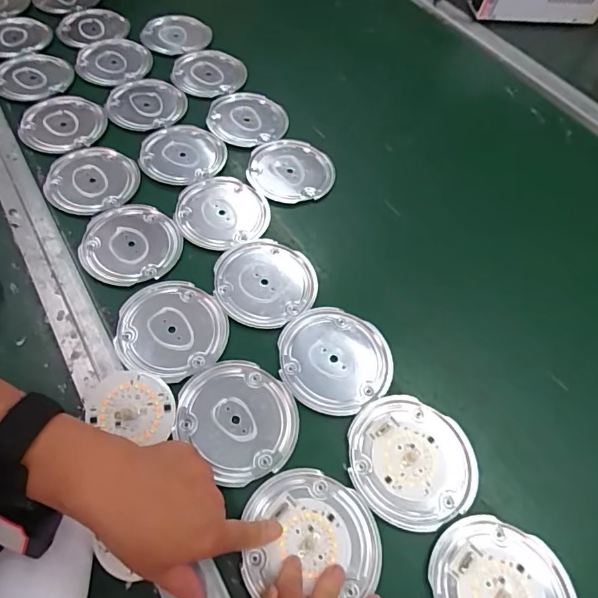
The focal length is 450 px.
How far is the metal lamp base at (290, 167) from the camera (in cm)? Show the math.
Edge pixels: (245, 172), (335, 172)
True size ≈ 11.2 cm
Size in the image = 335 − 245 = 90 px
Depth = focal length × true size ÷ size in the image = 450 × 11.2 ÷ 90 = 56.0 cm
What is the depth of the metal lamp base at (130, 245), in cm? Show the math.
Edge pixels: (77, 248), (183, 248)
True size ≈ 11.4 cm
Size in the image = 183 − 77 = 106 px
Depth = focal length × true size ÷ size in the image = 450 × 11.4 ÷ 106 = 48.4 cm
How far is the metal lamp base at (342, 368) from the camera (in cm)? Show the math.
Edge pixels: (278, 361), (393, 361)
True size ≈ 10.8 cm
Size in the image = 393 − 278 = 115 px
Depth = focal length × true size ÷ size in the image = 450 × 10.8 ÷ 115 = 42.3 cm
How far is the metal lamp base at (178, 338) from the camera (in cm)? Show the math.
Edge pixels: (114, 336), (229, 336)
True size ≈ 11.0 cm
Size in the image = 229 − 114 = 115 px
Depth = focal length × true size ÷ size in the image = 450 × 11.0 ÷ 115 = 43.0 cm
